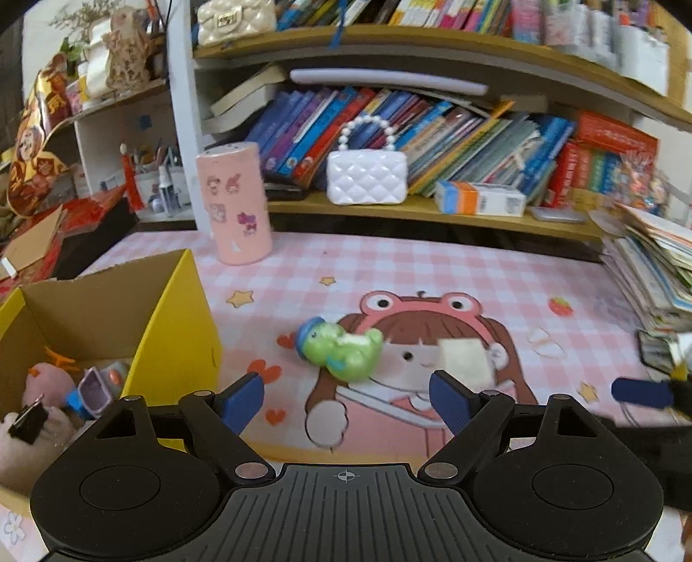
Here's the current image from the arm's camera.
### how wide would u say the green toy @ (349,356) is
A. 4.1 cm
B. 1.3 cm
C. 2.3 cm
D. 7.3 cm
A

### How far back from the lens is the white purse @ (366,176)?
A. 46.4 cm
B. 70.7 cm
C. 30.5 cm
A

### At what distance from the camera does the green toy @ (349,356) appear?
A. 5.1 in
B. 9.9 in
B

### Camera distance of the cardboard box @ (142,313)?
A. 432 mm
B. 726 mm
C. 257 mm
C

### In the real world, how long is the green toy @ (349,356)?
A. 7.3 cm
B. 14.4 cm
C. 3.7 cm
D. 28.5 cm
A

